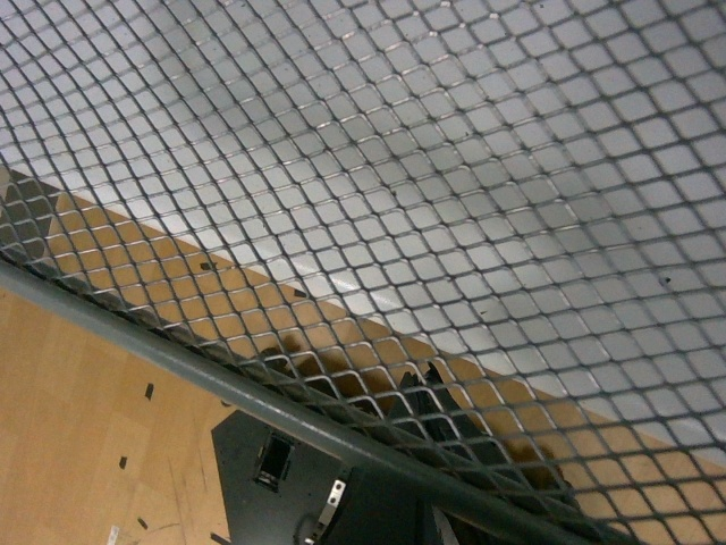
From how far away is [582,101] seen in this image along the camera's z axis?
0.442 ft

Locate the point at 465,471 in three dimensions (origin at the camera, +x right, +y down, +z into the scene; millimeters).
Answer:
(18, 34, 79)

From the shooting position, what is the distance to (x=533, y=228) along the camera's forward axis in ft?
0.47

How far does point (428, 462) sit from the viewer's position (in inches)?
3.22

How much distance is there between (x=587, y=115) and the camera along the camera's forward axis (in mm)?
134

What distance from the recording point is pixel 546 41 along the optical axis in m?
0.14

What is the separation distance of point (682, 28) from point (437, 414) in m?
0.12

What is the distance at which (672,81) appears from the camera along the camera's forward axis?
0.13 meters

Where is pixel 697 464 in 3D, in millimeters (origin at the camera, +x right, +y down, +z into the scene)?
(90, 50, 120)

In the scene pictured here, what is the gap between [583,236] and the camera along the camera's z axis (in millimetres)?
137

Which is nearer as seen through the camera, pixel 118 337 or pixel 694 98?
pixel 118 337

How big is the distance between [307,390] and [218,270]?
0.09 meters

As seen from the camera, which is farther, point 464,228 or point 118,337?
point 464,228

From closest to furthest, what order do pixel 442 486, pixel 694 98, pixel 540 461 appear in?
pixel 442 486 → pixel 540 461 → pixel 694 98

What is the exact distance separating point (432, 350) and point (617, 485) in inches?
2.70

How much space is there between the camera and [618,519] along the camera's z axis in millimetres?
89

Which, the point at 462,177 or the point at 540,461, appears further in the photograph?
the point at 462,177

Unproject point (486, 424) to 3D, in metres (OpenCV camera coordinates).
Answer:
(0.029, 0.034, 0.105)

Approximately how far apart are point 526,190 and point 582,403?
2.72 inches

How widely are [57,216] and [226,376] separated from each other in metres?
0.08

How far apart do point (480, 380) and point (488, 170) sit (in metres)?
0.07

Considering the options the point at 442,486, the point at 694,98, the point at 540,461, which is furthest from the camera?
the point at 694,98

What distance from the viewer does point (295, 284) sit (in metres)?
0.16
